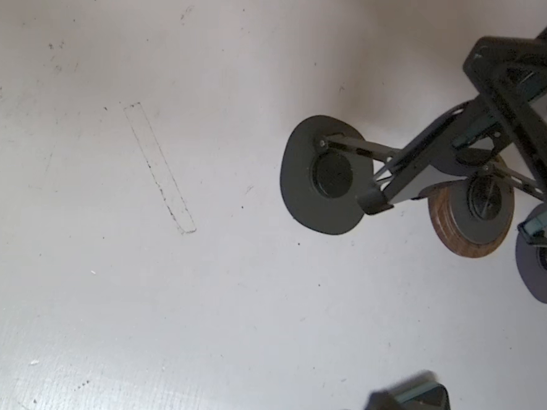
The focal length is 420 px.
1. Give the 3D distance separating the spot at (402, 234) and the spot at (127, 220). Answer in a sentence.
distance from the spot at (402, 234) to the spot at (127, 220) is roughly 0.225 metres
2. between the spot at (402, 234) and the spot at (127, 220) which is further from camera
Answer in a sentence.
Between the spot at (402, 234) and the spot at (127, 220), the greater distance from the camera belongs to the spot at (402, 234).
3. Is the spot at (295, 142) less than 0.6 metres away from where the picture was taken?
yep
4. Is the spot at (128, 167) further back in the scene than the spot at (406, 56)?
nope
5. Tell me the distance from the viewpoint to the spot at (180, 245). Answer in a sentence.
Measured from the camera, the spot at (180, 245) is 0.272 metres away.
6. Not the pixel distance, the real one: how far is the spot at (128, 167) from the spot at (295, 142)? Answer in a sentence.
Measured in 3D, the distance from the spot at (128, 167) to the spot at (295, 142) is 0.127 metres.
